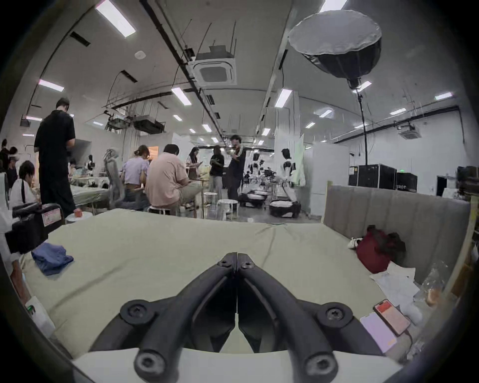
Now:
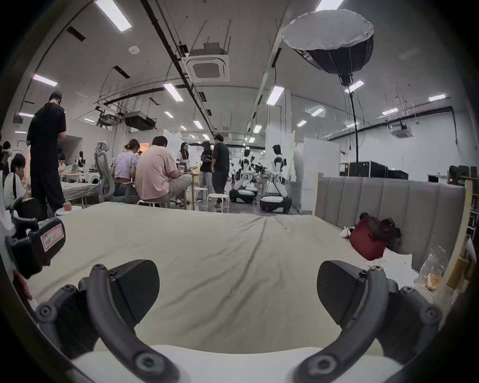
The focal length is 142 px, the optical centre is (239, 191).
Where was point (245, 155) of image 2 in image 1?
[255, 160]
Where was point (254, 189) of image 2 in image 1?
[264, 193]
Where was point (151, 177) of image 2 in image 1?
[161, 185]
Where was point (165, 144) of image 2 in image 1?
[175, 153]
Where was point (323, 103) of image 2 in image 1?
[331, 104]
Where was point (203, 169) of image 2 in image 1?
[213, 173]
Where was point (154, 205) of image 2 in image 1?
[164, 212]
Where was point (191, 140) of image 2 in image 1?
[200, 143]
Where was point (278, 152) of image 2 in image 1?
[287, 157]
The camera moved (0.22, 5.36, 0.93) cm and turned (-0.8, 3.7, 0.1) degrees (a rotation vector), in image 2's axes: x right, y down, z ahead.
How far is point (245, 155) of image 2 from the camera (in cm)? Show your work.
Match in image 1: (255, 160)
Lens distortion: small
Without the rotation = (255, 160) rotated by (0.8, -3.7, -0.1) degrees = (246, 158)
Disparity in y = 158 - 155 = 3 px, too small to triangulate
Estimated depth ≈ 390.2 cm
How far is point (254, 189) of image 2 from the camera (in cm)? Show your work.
Match in image 1: (264, 193)
Lens distortion: small
Without the rotation = (264, 193) rotated by (0.8, -3.7, -0.1) degrees = (255, 191)
Disparity in y = 191 - 189 = 2 px, too small to triangulate
Estimated depth ≈ 442.5 cm
